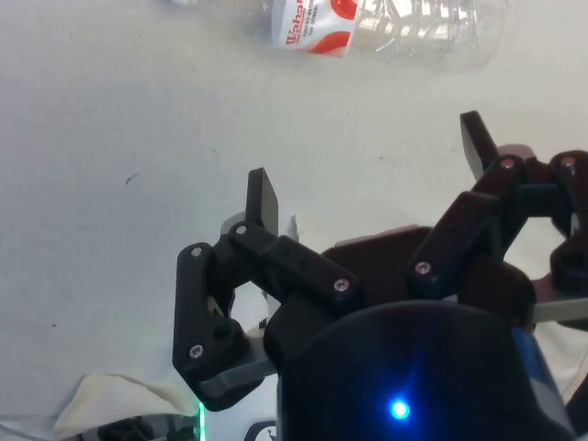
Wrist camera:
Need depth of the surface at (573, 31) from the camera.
46.0 cm
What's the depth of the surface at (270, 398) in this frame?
60.8 cm
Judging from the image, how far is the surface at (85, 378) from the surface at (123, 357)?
5.7 cm
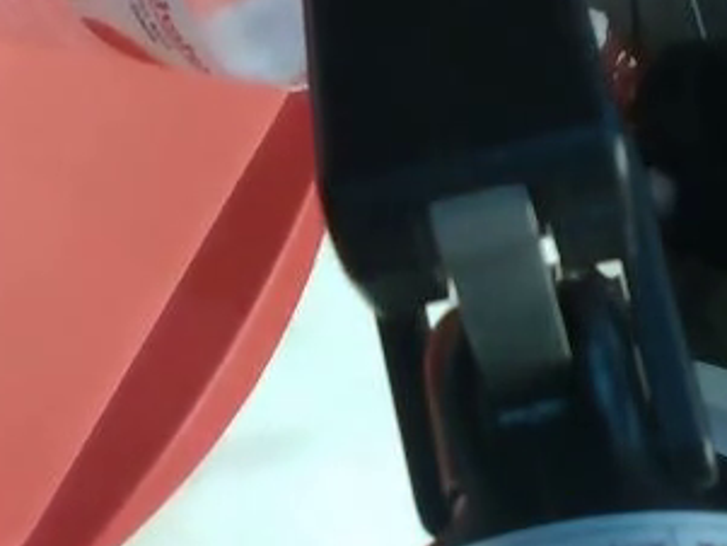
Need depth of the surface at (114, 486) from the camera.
53.2 cm
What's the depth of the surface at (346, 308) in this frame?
62.9 cm
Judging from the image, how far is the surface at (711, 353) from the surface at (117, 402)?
192.4 cm
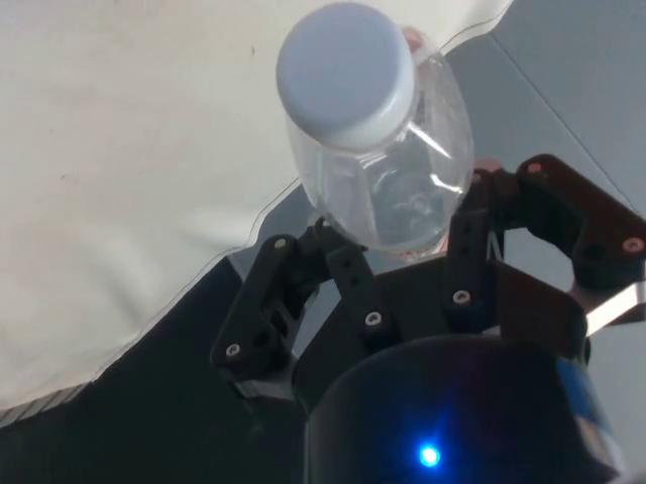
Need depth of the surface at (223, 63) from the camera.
43.2 cm
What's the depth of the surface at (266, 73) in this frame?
47.7 cm
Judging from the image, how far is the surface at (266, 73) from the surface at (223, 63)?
5.2 cm
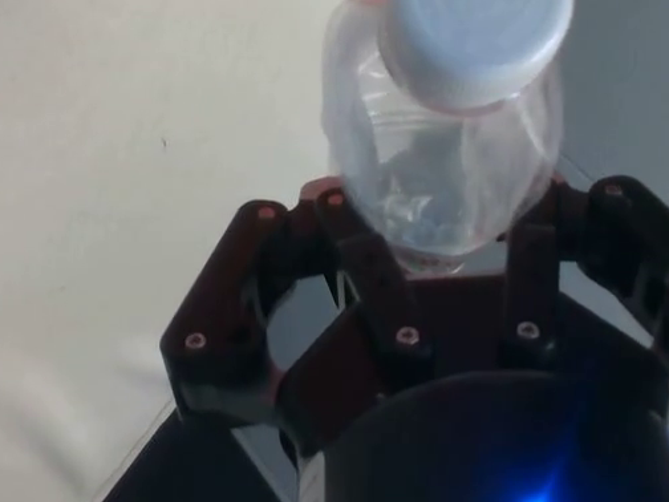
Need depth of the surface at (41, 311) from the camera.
56.4 cm
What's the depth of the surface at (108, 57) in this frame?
43.0 cm
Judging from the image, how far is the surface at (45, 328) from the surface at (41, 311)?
2.3 cm
